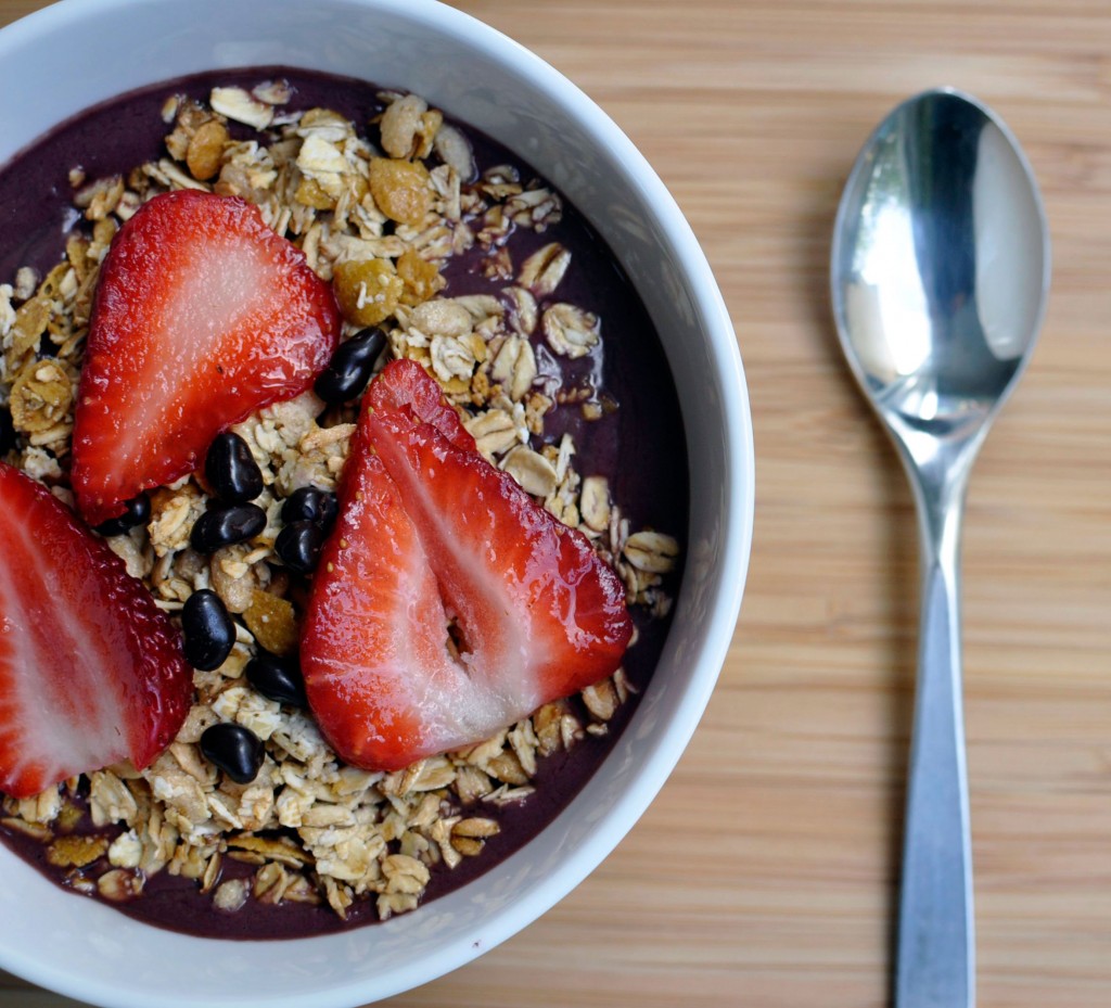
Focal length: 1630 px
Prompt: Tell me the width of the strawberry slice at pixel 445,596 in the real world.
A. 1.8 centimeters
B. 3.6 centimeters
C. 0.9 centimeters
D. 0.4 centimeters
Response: B. 3.6 centimeters

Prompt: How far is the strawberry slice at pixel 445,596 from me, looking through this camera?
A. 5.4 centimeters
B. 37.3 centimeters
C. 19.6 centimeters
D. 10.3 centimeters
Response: C. 19.6 centimeters

